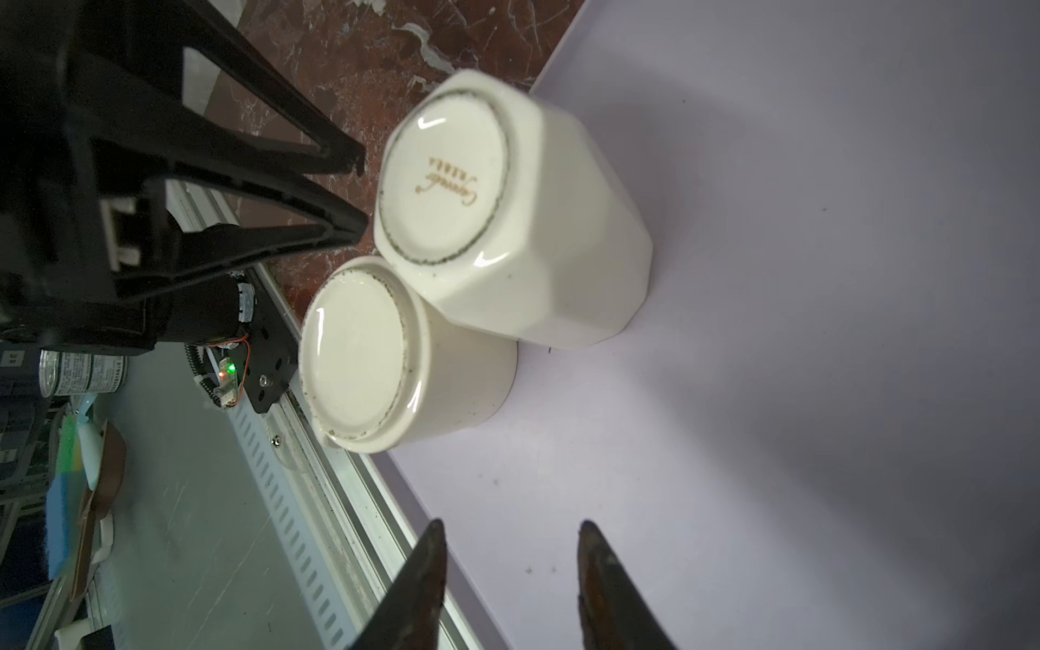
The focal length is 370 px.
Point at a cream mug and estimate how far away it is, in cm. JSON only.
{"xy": [511, 231], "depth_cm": 9.1}
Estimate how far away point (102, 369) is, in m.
0.476
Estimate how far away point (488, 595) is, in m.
0.209
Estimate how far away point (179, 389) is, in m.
0.416
